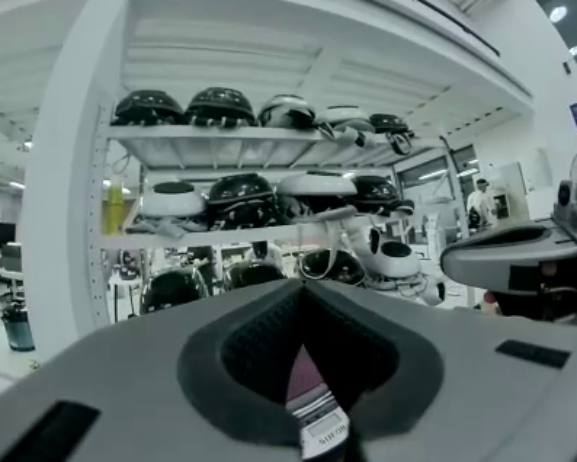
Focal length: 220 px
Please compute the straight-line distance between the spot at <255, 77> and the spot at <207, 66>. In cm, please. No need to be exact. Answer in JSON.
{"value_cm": 47}
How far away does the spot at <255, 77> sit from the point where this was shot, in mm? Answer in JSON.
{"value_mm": 1731}
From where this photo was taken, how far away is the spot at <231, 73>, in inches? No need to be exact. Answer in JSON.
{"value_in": 64}
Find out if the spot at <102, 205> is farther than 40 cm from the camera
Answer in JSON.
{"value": true}
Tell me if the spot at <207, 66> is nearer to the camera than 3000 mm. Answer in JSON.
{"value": true}
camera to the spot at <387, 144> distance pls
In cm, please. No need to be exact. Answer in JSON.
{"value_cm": 103}
